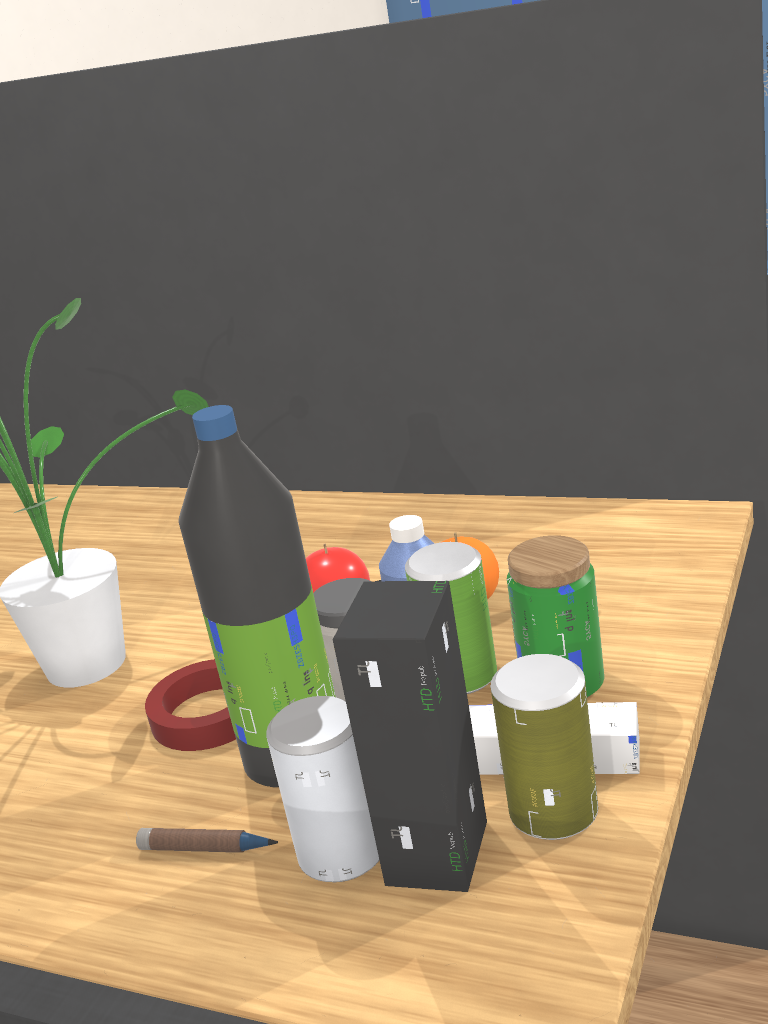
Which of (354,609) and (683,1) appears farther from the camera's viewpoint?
(683,1)

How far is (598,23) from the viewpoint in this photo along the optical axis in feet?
3.842

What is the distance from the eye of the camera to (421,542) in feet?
3.454

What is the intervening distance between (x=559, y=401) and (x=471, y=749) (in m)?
0.636

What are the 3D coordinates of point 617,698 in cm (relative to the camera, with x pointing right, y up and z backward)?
(19.7, -15.7, -98.6)

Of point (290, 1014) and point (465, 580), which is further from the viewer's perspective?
point (465, 580)

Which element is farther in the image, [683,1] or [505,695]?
[683,1]

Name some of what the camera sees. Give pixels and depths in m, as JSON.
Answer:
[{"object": "bottle", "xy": [251, 586], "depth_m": 0.871}, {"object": "jar", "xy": [556, 603], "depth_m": 0.941}]

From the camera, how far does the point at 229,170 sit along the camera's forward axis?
139.9 cm

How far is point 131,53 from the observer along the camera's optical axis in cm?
333.5

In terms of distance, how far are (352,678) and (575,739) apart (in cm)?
17.1

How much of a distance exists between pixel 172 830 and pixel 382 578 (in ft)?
0.971

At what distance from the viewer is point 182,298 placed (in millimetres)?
1509

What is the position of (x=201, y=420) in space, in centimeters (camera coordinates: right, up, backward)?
(-13.2, 6.6, -84.6)

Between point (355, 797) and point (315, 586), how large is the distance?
0.352 meters

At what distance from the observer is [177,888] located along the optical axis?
865mm

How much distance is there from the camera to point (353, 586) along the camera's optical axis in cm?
102.5

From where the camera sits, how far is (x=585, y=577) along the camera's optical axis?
0.950 meters
